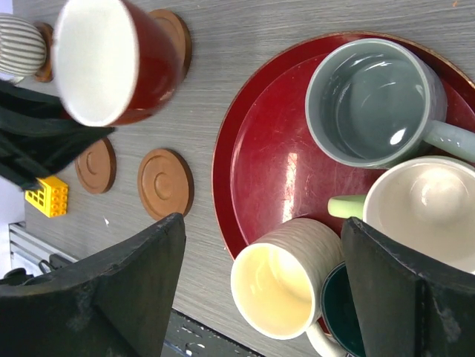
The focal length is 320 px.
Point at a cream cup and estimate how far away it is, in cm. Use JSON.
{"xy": [289, 279], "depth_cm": 32.9}
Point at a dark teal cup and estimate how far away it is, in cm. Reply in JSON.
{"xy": [340, 312], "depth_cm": 27.0}
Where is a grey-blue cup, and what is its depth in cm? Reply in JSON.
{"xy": [374, 100], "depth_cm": 30.6}
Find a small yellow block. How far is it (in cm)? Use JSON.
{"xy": [49, 195], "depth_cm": 60.5}
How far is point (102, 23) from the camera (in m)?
0.280
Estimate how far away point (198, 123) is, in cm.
43.0
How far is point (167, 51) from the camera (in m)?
0.289
